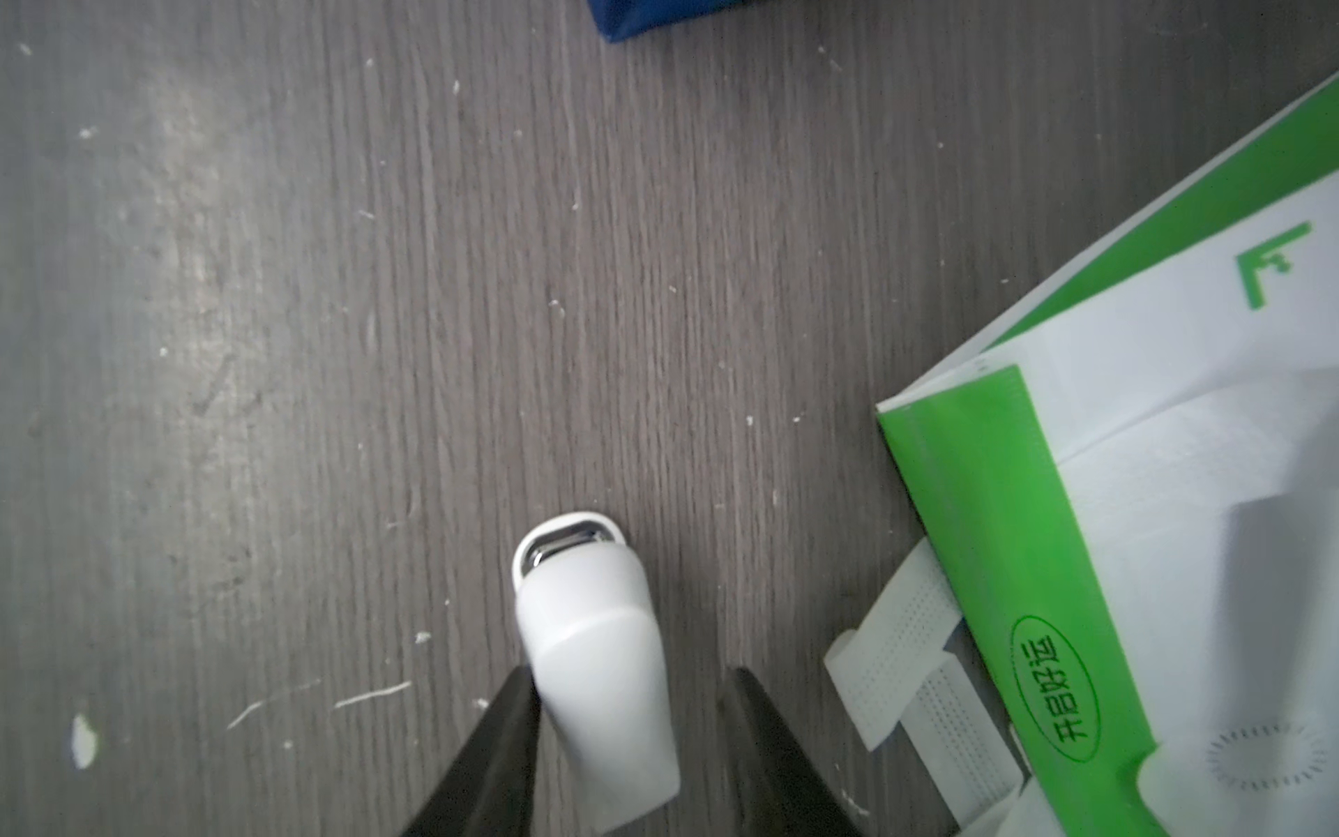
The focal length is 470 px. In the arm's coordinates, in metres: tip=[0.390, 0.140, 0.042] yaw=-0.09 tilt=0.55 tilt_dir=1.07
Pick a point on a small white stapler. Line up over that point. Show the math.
Small white stapler: at (595, 653)
Where the gripper would land: (648, 689)
Error right in the picture ≈ -0.012 m
Error up in the picture ≈ 0.014 m
Picture right, in the arm's axes = (cos(yaw), sin(yaw)) = (cos(-0.09), sin(-0.09)) = (0.996, -0.090)
Picture up, in the arm's axes = (-sin(yaw), cos(yaw)) = (0.090, 0.996)
Move = error right * picture right + error up * picture up = -0.012 * (0.996, -0.090) + 0.014 * (0.090, 0.996) = (-0.011, 0.015) m
New position = tip + move = (0.390, 0.140) + (-0.011, 0.015) = (0.379, 0.155) m
Distance to move = sqrt((-0.011)^2 + 0.015^2) = 0.019 m
Lined up to begin with (within 0.02 m)? 0.019 < 0.02, so yes
